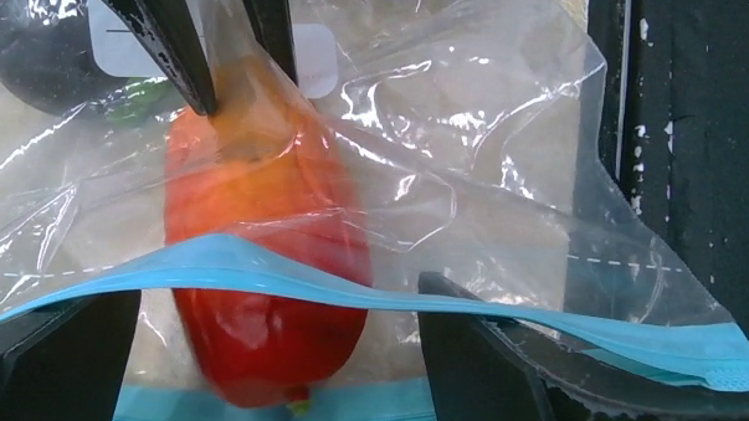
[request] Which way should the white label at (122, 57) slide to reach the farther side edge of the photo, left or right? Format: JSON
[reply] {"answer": "right"}
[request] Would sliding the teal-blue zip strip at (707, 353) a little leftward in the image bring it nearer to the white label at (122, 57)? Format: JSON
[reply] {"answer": "yes"}
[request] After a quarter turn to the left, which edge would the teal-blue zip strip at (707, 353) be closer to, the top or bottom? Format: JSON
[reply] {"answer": "top"}
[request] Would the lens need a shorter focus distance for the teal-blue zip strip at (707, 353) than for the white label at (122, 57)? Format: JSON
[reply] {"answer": "yes"}
